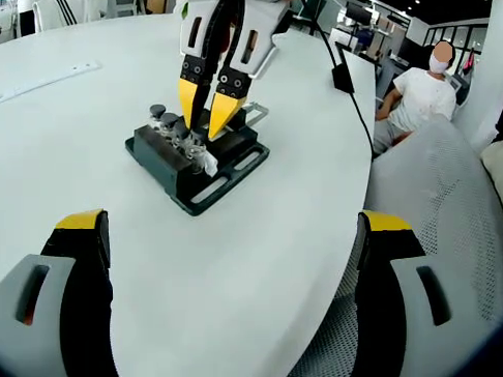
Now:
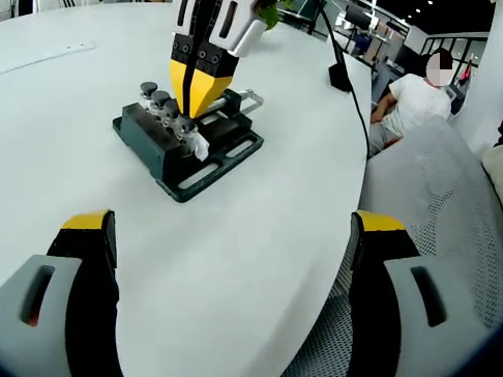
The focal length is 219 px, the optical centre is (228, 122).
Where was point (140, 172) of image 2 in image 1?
[154, 190]
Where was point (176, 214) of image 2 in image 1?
[190, 227]
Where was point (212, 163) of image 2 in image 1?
[222, 176]
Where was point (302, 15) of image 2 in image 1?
[303, 16]
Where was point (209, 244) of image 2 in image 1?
[222, 253]
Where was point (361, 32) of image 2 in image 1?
[363, 28]
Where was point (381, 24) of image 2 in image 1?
[382, 18]
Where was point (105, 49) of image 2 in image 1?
[110, 68]
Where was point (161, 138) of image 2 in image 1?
[173, 158]
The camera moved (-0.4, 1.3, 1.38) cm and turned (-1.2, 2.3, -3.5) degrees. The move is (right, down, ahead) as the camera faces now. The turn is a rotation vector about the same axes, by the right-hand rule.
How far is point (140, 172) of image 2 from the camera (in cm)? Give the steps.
In image 1: (154, 190)
Lens distortion: too large to triangulate
Depth ≈ 20.5 cm
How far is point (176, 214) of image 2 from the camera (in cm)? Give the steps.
In image 1: (190, 227)
Lens distortion: too large to triangulate
Depth ≈ 18.0 cm
